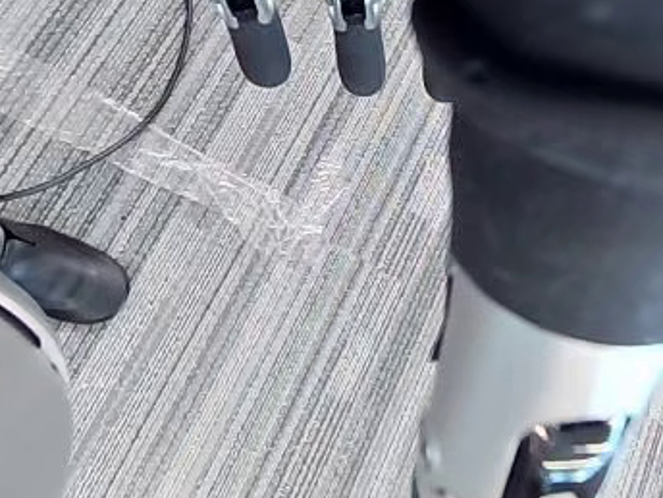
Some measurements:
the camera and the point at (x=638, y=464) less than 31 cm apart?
No
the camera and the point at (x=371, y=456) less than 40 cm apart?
No
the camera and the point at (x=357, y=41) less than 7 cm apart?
No
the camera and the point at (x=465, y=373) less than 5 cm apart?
No
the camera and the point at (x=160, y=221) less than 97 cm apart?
Yes
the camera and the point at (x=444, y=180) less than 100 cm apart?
Yes
